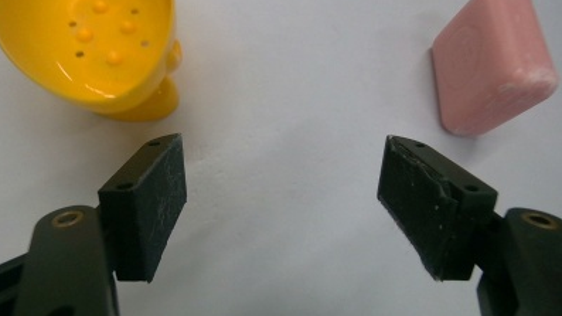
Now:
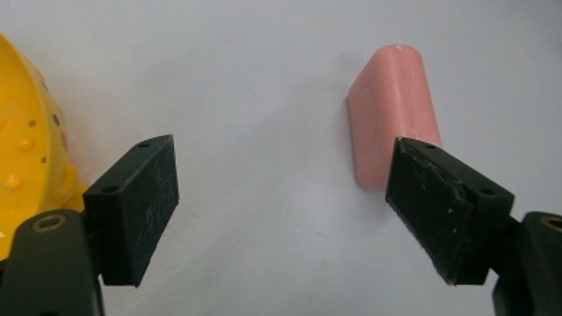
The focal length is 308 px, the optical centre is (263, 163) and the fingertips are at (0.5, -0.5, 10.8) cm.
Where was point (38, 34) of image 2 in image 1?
out of view
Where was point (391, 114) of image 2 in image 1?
[498, 44]
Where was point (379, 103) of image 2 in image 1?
[484, 35]
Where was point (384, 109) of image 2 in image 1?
[490, 39]
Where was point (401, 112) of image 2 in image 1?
[511, 40]
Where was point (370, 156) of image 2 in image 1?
[463, 91]
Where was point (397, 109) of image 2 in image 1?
[506, 39]
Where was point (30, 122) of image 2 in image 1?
[133, 10]
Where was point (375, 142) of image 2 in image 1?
[474, 75]
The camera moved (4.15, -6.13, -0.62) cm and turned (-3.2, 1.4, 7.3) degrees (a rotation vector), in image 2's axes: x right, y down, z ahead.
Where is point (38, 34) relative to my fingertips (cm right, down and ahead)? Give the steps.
In image 1: out of view, so can't triangulate
Estimated depth ≈ 21.4 cm
Right of the camera ≈ -15.8 cm
Down from the camera ≈ -9.0 cm
From the fingertips = (right, down, depth) - fingertips = (-15.8, -9.0, 21.4) - (0.5, -0.5, 10.8) = (-16.3, -8.5, 10.6) cm
Between the fingers? no
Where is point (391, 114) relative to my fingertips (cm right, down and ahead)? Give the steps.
In image 1: (498, 44)
Lens distortion: small
With the camera's turn undone = (498, 44) rotated by (3.2, -1.4, -7.3) degrees = (474, -3)
Parallax in y = -3 - 114 = -117 px
Pixels from centre = -3 - 163 = -166 px
Depth = (focal length · move down - pixels from centre · move ahead) / parallax = (308 · (-6.13) - (-166) · (-0.62)) / (-117) = (-1888.04 - 102.92) / (-117) = -1990.96 / (-117) = 17.0 cm
Right of the camera = (x - centre x) · depth / focal length = (391 - 263) · 17.0 / 308 = 7.1 cm
Down from the camera = (y - centre y) · depth / focal length = (114 - 163) · 17.0 / 308 = -2.7 cm
From the fingertips = (right, down, depth) - fingertips = (7.1, -2.7, 17.0) - (0.5, -0.5, 10.8) = (6.6, -2.2, 6.2) cm
Between the fingers? no
